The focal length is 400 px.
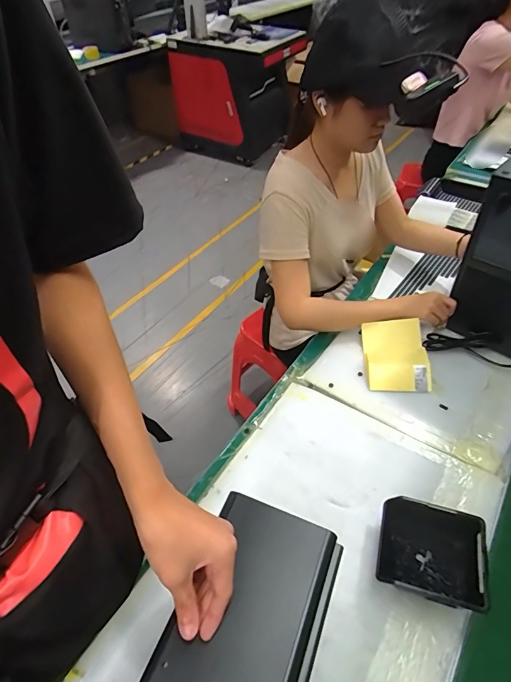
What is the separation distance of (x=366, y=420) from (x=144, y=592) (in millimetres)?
466

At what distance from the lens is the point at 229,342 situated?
6.395 ft

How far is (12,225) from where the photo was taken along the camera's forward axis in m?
0.230

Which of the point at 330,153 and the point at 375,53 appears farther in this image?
the point at 330,153

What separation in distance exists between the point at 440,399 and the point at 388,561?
0.335 meters

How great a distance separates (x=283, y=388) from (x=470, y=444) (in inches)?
14.04

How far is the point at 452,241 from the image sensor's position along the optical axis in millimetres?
983

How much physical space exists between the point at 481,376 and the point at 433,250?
1.251 feet

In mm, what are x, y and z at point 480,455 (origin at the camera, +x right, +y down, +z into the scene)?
(391, 199, 689)

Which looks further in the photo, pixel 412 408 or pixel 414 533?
pixel 412 408

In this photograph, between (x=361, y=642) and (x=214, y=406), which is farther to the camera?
(x=214, y=406)

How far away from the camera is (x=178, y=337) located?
6.840ft

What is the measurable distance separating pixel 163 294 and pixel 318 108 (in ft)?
5.450

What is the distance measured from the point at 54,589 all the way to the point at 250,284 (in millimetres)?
1845

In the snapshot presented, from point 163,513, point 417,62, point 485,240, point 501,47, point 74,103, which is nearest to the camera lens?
point 74,103

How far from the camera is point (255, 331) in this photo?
1302 millimetres

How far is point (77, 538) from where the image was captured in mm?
336

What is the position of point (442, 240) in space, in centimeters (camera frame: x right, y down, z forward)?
(47.3, -25.3, 100.3)

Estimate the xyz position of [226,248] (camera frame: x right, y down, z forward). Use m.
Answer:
(-0.167, -0.537, 2.301)

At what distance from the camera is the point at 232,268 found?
2.205 metres

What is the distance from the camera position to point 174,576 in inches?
13.80

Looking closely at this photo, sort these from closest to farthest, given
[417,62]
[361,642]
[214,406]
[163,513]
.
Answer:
[163,513]
[361,642]
[417,62]
[214,406]

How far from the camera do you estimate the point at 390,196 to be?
99.1 centimetres
